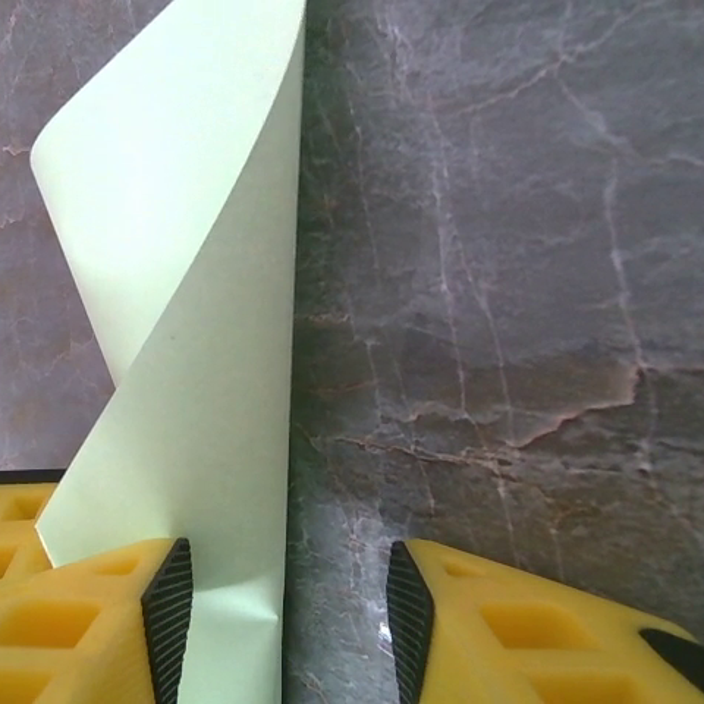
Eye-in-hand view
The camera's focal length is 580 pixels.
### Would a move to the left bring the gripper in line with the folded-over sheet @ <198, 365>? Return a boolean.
true

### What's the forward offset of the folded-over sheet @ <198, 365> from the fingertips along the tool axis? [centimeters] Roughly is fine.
1 cm.

